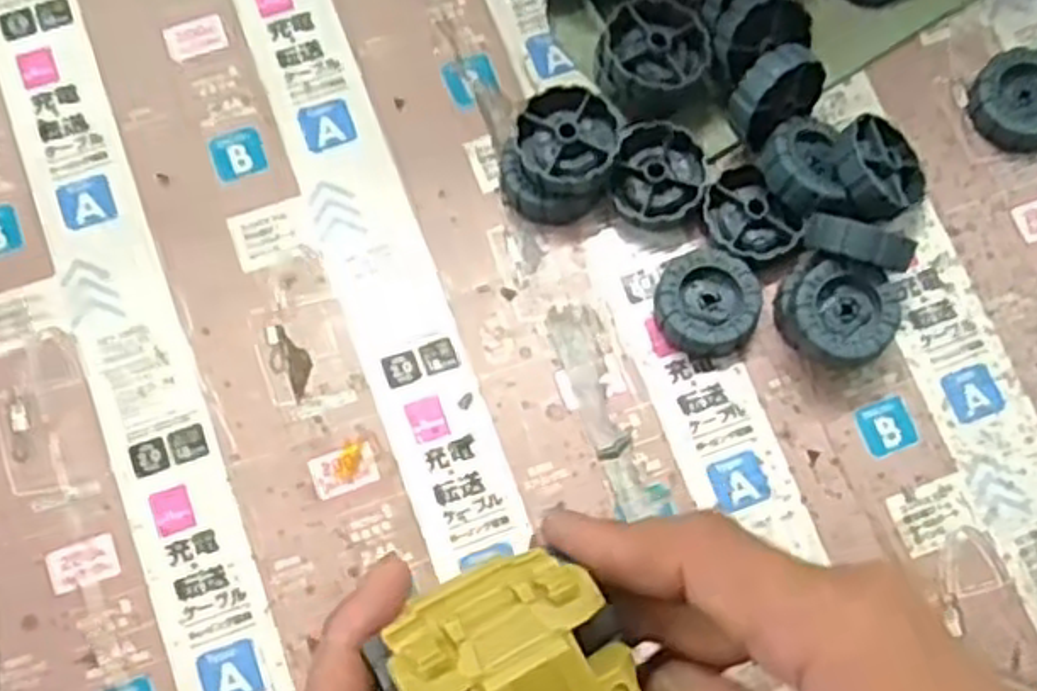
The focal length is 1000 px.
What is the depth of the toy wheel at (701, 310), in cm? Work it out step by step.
Endpoints: (708, 247), (708, 360)
Actual span ≈ 4.2 cm
Span in pixels = 360 − 247 = 113 px
Depth = focal length × actual span ÷ span in pixels = 1000 × 4.2 ÷ 113 = 37.2 cm
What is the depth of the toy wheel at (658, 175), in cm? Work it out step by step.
Endpoints: (658, 120), (658, 231)
Actual span ≈ 4.2 cm
Span in pixels = 231 − 120 = 111 px
Depth = focal length × actual span ÷ span in pixels = 1000 × 4.2 ÷ 111 = 37.8 cm
